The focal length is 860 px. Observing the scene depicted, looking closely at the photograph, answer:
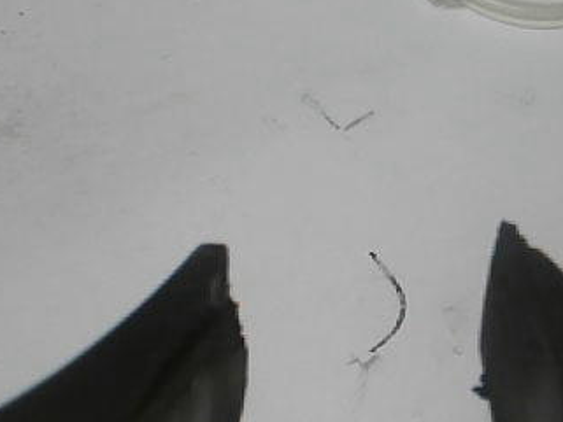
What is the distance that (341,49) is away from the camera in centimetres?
41.1

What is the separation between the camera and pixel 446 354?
1.126 ft

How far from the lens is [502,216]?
0.366 m

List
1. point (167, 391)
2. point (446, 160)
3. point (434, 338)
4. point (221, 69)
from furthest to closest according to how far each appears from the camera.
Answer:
point (221, 69) → point (446, 160) → point (434, 338) → point (167, 391)

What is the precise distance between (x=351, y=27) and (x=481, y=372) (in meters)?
0.178

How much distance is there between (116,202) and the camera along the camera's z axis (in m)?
0.386

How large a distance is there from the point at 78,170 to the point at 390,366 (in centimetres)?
16.3

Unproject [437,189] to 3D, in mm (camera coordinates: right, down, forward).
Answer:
(68, -9, 374)

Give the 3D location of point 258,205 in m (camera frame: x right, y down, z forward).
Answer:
(-0.010, -0.002, 0.379)

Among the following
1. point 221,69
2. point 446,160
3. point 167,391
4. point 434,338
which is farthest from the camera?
point 221,69

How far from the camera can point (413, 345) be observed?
0.346 meters

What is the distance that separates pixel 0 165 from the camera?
40.0cm

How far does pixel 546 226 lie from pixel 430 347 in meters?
0.073

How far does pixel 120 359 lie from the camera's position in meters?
0.091

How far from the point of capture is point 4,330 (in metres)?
0.366

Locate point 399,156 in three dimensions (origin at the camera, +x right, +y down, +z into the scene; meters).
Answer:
(0.053, -0.024, 0.383)

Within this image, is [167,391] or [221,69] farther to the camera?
[221,69]

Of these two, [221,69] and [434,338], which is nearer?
[434,338]

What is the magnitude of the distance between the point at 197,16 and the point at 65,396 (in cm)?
36.3

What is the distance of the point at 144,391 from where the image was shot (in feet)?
0.279

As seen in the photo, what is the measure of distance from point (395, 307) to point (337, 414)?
47 mm

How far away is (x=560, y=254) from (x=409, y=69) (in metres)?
0.113

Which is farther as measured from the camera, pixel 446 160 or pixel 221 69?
pixel 221 69
